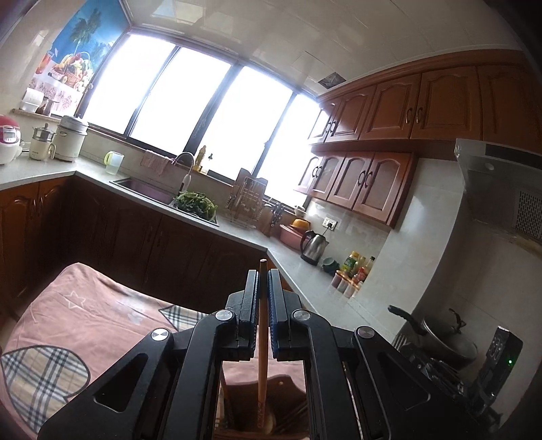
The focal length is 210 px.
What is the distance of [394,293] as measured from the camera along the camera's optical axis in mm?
777

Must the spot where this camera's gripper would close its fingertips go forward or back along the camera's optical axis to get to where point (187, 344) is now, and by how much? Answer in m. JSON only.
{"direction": "back", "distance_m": 0.063}

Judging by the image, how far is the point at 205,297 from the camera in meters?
1.372

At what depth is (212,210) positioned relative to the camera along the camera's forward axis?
1489mm

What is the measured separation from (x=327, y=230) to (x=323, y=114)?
109.7 centimetres

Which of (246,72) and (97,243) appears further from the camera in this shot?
(246,72)

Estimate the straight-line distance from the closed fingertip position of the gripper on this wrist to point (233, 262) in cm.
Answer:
126.2

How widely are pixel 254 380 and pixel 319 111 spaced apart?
2.123 m

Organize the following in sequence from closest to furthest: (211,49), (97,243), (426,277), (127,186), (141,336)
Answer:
(141,336) < (426,277) < (97,243) < (127,186) < (211,49)

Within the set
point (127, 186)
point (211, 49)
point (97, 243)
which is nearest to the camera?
point (97, 243)

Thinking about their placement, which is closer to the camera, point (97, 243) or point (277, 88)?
point (97, 243)

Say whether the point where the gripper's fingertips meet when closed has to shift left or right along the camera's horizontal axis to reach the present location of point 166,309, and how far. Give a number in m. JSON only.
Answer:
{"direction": "left", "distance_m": 0.251}

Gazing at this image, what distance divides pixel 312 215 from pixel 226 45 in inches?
77.67

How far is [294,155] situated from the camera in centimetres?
210.4

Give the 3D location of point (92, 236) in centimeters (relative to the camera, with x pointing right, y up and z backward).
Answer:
(-110.6, -9.2, -104.7)

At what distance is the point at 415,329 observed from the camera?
50.4 centimetres

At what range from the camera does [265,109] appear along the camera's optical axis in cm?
190.4

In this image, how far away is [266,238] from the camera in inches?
66.05

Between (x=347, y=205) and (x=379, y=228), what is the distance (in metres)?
0.255

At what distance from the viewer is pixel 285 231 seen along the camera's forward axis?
1.821 metres

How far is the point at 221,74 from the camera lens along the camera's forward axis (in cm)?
168.1

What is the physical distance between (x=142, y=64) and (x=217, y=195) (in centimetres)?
163.9

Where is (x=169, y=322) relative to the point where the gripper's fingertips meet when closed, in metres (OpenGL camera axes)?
(-0.227, -0.216, -0.314)

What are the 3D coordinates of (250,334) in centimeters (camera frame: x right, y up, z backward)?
(-0.4, -4.3, -7.2)

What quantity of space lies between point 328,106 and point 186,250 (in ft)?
5.715

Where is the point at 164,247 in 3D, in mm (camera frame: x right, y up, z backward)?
(-606, -159, -1219)

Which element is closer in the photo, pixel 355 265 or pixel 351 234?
pixel 355 265
